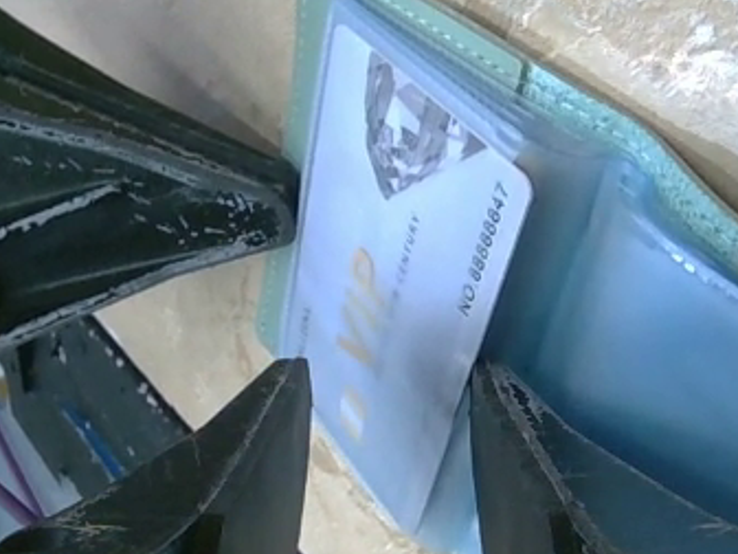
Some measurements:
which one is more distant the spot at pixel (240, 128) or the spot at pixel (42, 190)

spot at pixel (240, 128)

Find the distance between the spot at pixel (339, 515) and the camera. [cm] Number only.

22.5

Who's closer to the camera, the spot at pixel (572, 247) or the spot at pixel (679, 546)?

spot at pixel (679, 546)

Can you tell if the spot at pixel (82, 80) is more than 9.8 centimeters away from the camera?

yes

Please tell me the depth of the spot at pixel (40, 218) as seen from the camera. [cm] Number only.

17.4

